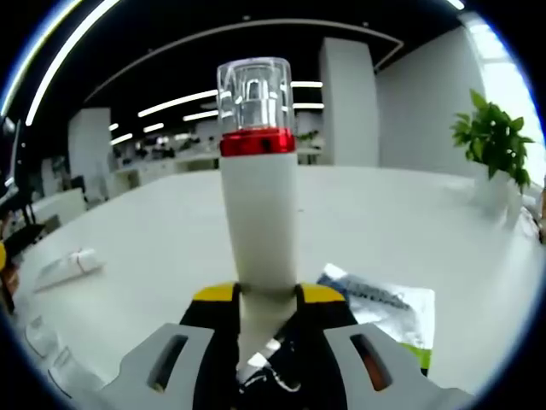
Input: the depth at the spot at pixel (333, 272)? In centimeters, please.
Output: Roughly 16.5 centimeters from the viewpoint.
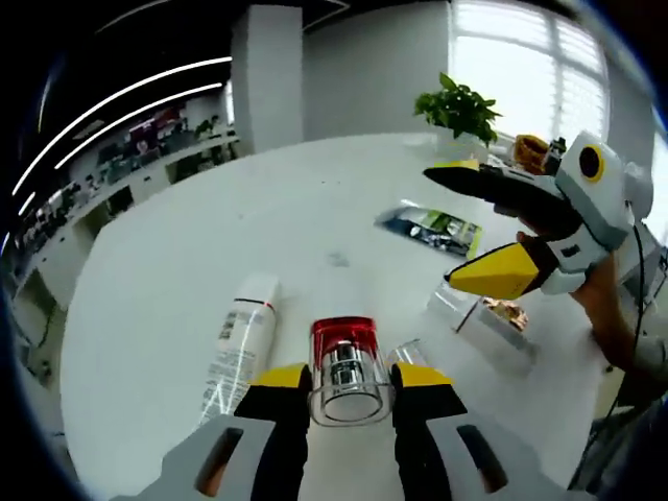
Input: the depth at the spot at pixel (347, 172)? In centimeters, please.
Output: Roughly 53.2 centimeters from the viewpoint.
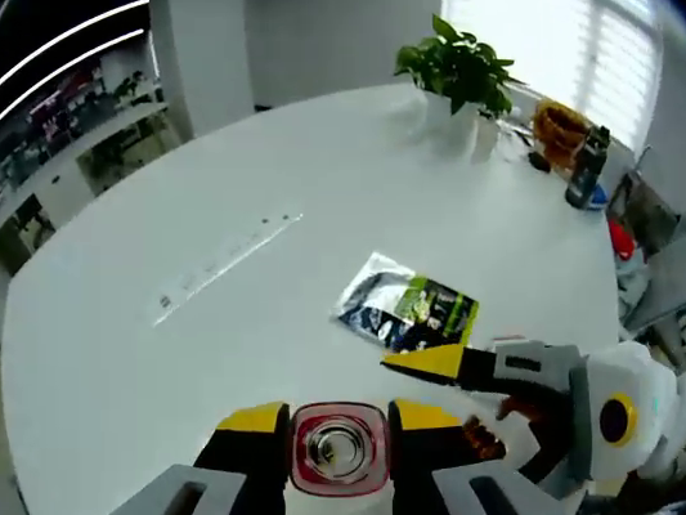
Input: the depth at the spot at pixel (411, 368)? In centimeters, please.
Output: Roughly 14.6 centimeters from the viewpoint.
